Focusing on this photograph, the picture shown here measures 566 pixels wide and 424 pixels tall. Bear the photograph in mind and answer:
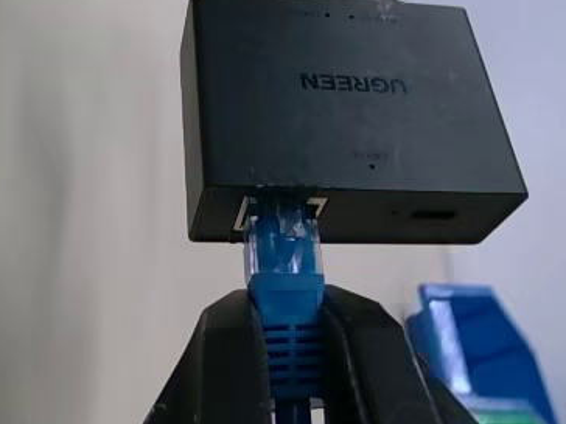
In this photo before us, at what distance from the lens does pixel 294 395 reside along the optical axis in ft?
0.276

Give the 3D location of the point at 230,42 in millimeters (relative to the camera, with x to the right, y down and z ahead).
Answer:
(-10, -30, 112)

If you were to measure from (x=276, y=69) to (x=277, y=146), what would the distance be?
0.018 metres

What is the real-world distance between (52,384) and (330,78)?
0.443ft

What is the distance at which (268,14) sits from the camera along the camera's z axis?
11.9 cm

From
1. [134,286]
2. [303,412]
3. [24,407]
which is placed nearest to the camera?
[303,412]

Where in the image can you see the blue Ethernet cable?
[279, 308]

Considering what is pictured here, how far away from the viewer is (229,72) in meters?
0.109

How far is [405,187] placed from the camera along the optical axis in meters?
0.102

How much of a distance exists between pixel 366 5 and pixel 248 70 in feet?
0.107

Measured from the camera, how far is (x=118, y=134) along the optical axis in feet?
0.910

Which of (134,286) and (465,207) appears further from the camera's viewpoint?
(134,286)

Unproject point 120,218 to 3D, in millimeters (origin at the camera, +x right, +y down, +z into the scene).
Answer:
(-68, 3, 252)

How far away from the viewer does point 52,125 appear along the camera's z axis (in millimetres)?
240

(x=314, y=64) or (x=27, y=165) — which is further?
(x=27, y=165)

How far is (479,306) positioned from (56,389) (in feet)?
1.654

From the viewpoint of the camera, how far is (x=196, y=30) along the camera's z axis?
113 millimetres

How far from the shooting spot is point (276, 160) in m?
0.100
